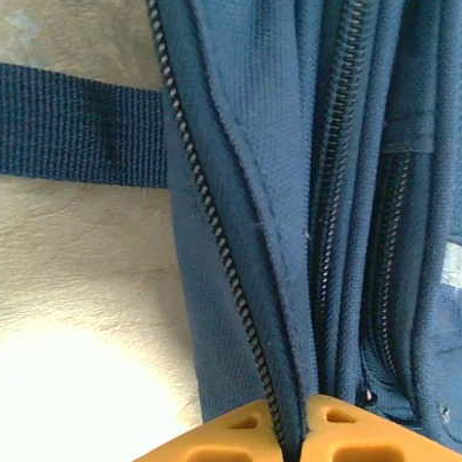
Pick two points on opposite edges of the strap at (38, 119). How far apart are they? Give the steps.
Real span ≈ 2.5 cm
Edges: (34, 176), (43, 71)
Span in the image = √((43 - 34)² + (176 - 71)²) = 105 px
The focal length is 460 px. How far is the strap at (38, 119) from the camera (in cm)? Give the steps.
Depth = focal length · real span / span in the image = 460 · 2.5 / 105 = 11.0 cm
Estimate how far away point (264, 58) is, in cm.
8.1
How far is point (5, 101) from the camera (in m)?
0.11
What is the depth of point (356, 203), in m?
0.11
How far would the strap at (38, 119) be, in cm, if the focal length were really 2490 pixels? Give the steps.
Depth = focal length · real span / span in the image = 2490 · 2.5 / 105 = 59.3 cm
